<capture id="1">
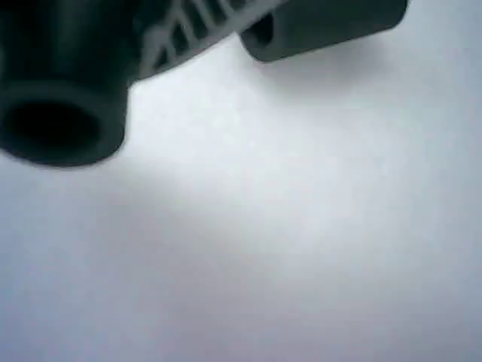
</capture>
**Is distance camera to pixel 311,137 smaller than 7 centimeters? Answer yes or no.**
No

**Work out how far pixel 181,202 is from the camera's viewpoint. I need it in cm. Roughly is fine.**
17 centimeters

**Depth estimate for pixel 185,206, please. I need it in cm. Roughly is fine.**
17 centimeters

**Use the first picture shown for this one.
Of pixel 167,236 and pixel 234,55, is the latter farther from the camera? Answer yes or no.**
No

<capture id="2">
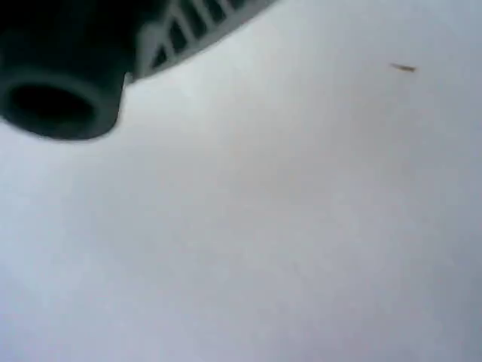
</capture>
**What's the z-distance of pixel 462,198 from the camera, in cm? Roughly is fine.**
17 centimeters

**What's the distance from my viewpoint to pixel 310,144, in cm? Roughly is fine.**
17 centimeters

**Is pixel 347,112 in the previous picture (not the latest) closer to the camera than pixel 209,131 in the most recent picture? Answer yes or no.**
Yes

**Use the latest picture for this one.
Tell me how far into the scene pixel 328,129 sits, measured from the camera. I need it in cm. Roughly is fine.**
17 centimeters

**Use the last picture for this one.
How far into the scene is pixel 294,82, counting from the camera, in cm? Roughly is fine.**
16 centimeters

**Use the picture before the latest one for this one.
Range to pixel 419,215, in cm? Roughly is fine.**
17 centimeters

